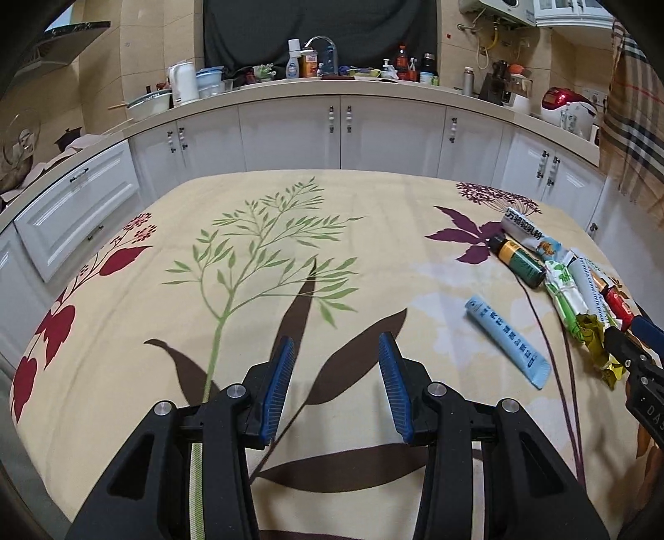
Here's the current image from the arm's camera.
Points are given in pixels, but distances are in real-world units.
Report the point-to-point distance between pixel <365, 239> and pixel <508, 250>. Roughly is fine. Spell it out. fifteen centimetres
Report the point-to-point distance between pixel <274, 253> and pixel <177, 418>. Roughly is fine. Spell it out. eighteen centimetres
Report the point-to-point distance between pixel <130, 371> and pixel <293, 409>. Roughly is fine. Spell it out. thirteen centimetres
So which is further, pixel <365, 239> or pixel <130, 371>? pixel <365, 239>
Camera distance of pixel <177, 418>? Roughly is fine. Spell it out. six centimetres
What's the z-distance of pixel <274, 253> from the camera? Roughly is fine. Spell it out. twenty-three centimetres
